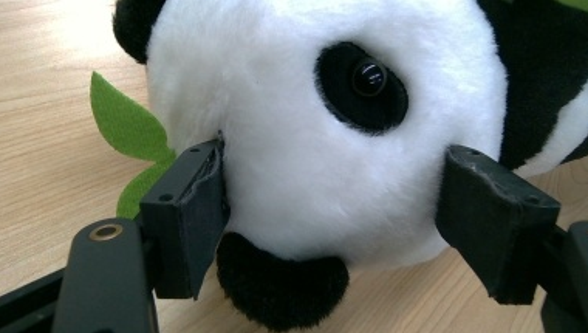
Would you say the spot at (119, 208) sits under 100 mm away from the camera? nope
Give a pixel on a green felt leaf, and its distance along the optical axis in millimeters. (126, 129), 122 mm
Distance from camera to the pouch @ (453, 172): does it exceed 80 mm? I don't see any pouch in this image.
